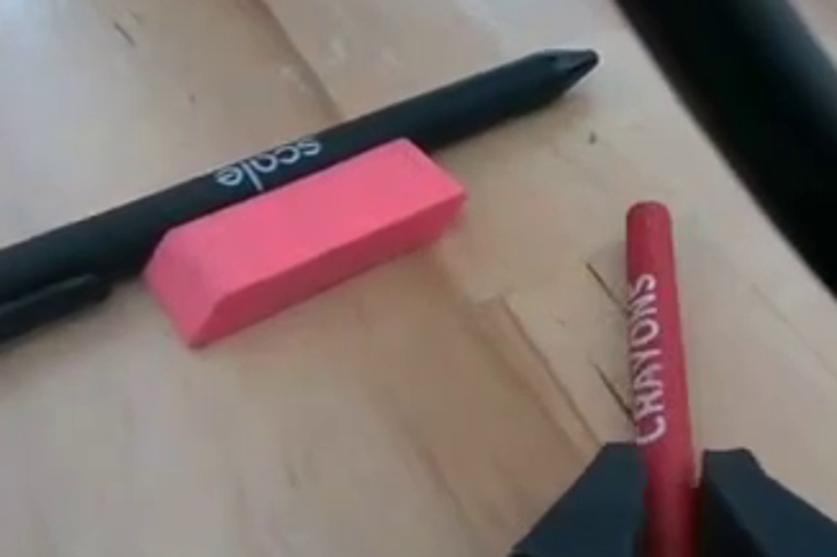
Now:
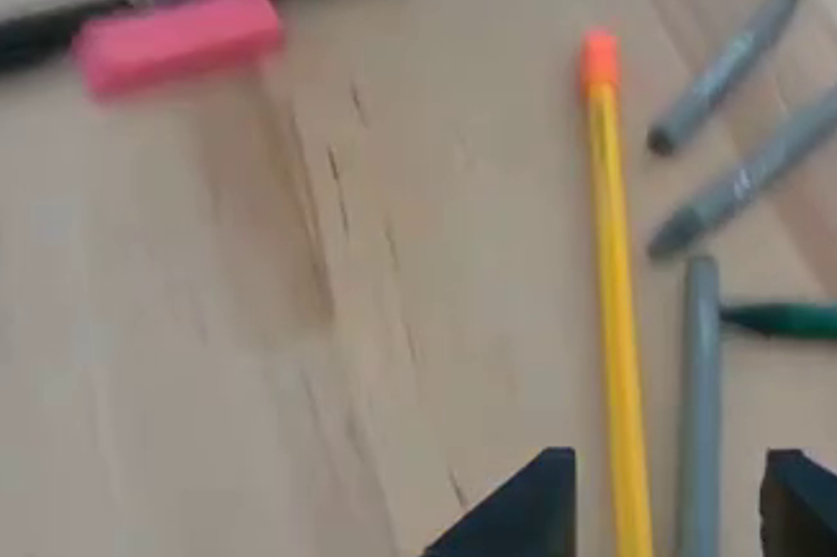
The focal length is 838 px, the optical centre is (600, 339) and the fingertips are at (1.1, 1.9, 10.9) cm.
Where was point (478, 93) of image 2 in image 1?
[765, 240]
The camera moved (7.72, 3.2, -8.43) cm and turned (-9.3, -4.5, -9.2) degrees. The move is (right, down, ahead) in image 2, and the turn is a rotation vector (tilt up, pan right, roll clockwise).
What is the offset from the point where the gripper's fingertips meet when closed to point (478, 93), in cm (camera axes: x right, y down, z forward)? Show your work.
Same point in image 1: (765, 240)
Lens distortion: small
Corrected for the turn = (765, 240) rotated by (9.3, 4.5, 9.2) degrees = (867, 130)
Disparity in x = 867 − 478 = 389 px
Pixels from centre = 867 − 600 = 267 px
Depth = (focal length × move right − pixels from centre × move ahead) / disparity = (838 × 7.72 − 267 × (-8.43)) / 389 = (6469.36 − (-2250.81)) / 389 = 8720.17 / 389 = 22.4 cm
Right of the camera = (x − centre x) × depth / focal length = (478 − 600) × 22.4 / 838 = -3.3 cm
Down from the camera = (y − centre y) × depth / focal length = (93 − 339) × 22.4 / 838 = -6.6 cm
From the fingertips = (right, down, depth) − fingertips = (-3.3, -6.6, 22.4) − (1.1, 1.9, 10.9) = (-4.4, -8.5, 11.5) cm
Would the fingertips close on that exact spot? no
